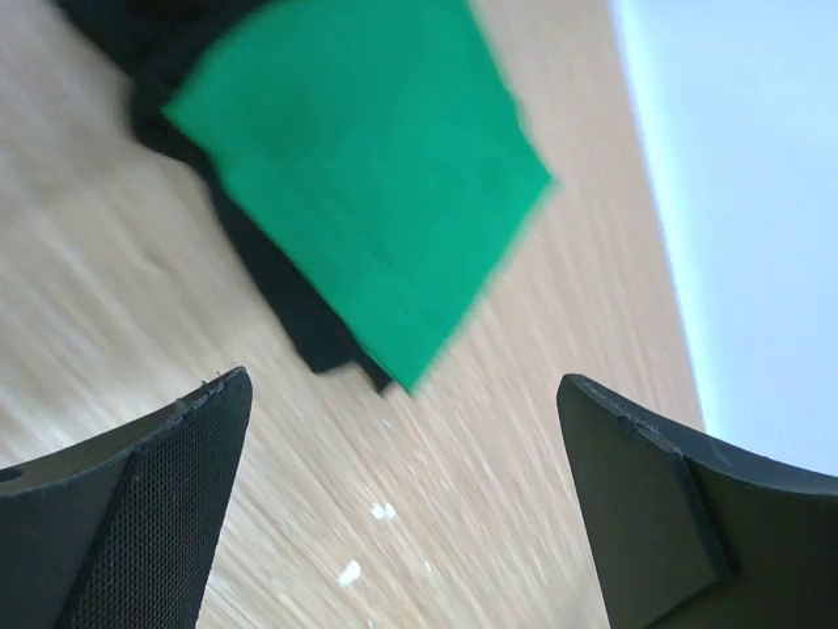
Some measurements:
(1) Please find the distance between the green cloth at (356, 121) and the gripper's fingertips. (in centimetres)
Solution: 15.9
(2) After going 30 cm forward, am I still short of the black cloth at (155, 39)? (yes/no)
Solution: No
(3) left or right to line up w/ the black cloth at (155, 39)?
Solution: left
